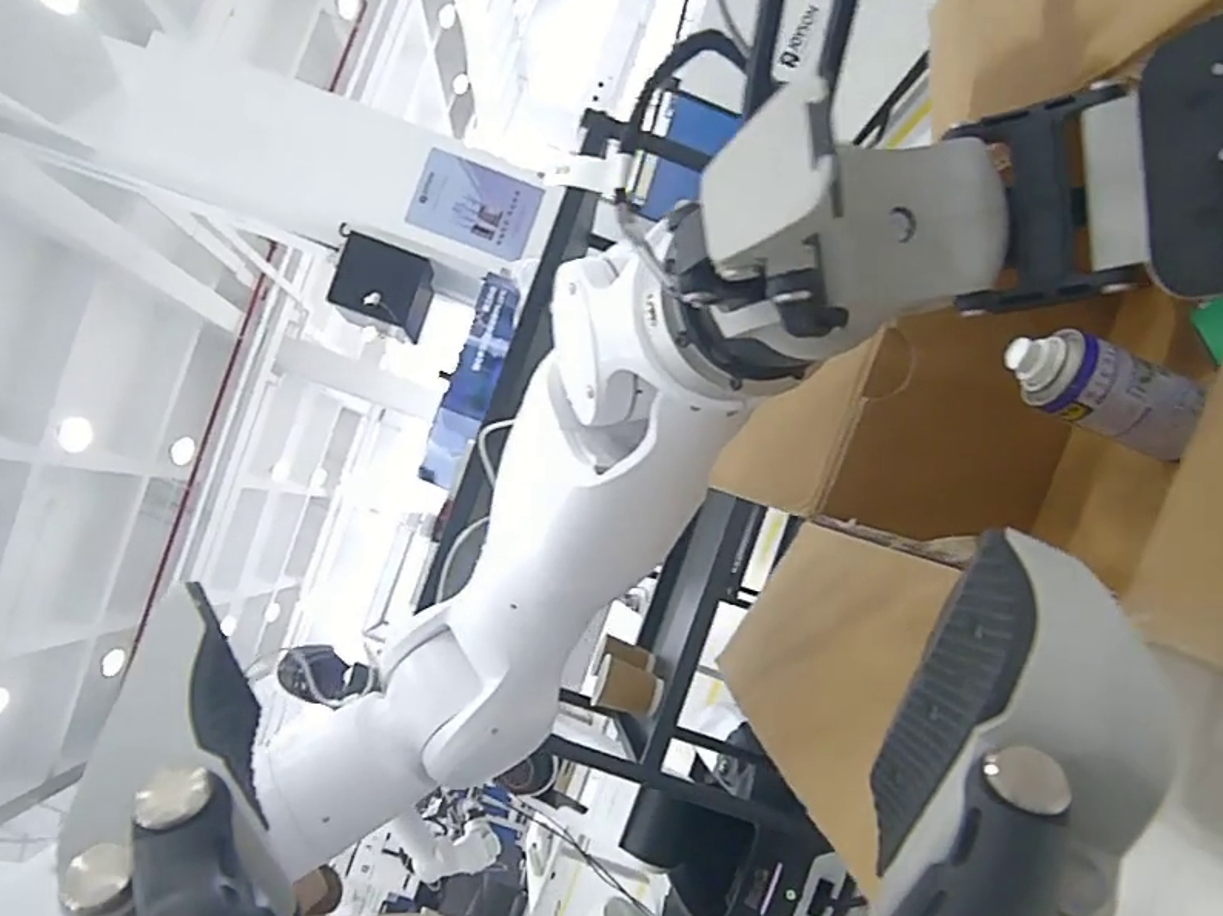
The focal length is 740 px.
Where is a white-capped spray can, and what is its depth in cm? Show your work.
Location: (1097, 388)
Opposite edges: (1083, 429), (1119, 347)
Span in the image = sqrt((1119 - 1083)**2 + (429 - 347)**2) = 90 px
Physical span ~ 4.7 cm
Distance from the camera = focal length * physical span / span in the image = 740 * 4.7 / 90 = 38.6 cm
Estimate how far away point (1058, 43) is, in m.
0.327
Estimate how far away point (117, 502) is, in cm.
483.3
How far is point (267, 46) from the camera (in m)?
4.447
